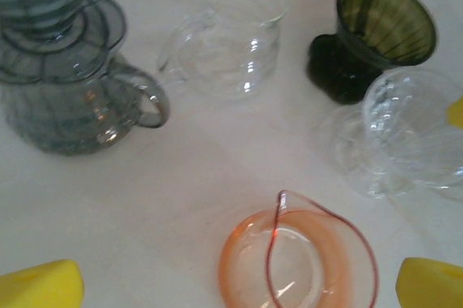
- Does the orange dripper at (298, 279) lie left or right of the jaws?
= right
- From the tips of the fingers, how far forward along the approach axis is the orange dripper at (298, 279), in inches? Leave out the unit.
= 5.1
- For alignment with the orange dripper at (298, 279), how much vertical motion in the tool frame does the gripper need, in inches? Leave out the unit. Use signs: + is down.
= 5.5
